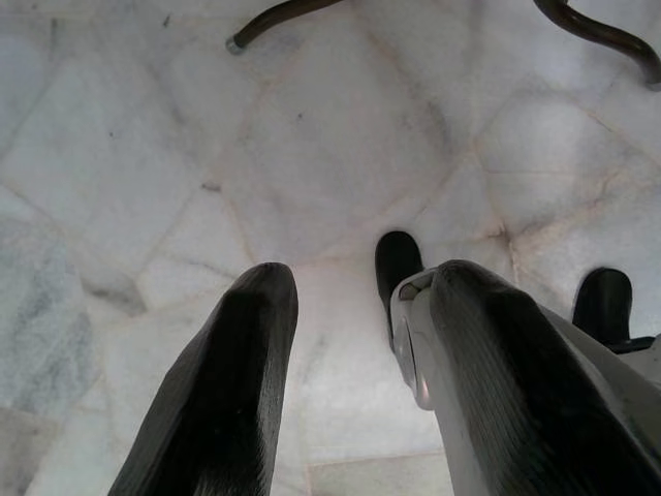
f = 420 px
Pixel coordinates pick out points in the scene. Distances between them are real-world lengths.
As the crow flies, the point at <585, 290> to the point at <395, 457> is 15.5 inches.
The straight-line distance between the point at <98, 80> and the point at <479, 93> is 25.0 inches.
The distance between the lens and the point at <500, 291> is 3.0 inches.
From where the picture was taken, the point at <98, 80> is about 28.2 inches away.
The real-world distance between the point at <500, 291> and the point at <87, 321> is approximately 31.5 inches.
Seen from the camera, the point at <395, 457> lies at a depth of 26.4 inches.
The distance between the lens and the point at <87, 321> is 28.5 inches.
